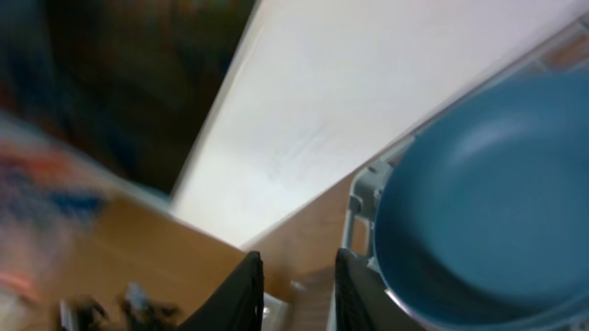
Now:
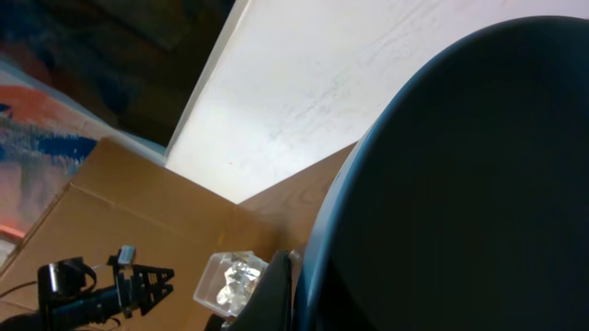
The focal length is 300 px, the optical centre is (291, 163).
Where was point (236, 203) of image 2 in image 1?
[239, 247]
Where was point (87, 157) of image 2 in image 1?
[96, 207]
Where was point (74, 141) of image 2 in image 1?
[84, 193]
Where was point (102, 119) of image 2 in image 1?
[111, 171]
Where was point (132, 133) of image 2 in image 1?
[139, 183]
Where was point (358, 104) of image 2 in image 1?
[344, 141]
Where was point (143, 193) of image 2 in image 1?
[148, 240]
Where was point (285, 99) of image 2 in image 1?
[280, 141]
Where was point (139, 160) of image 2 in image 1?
[145, 208]
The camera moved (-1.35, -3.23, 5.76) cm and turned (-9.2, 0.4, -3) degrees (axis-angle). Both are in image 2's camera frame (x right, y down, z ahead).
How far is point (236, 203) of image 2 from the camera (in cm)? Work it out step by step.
Same point in image 1: (239, 247)
Lens distortion: small
Without the rotation = (239, 247) rotated by (9.2, -0.4, 3) degrees = (235, 194)
Parallax in y = 194 - 203 = -9 px, too small to triangulate
Estimated depth ≈ 134.7 cm
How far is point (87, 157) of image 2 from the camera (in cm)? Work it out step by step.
Same point in image 1: (96, 207)
Lens distortion: small
Without the rotation = (96, 207) rotated by (9.2, -0.4, 3) degrees = (94, 148)
Parallax in y = 148 - 157 = -9 px, too small to triangulate
Estimated depth ≈ 110.6 cm
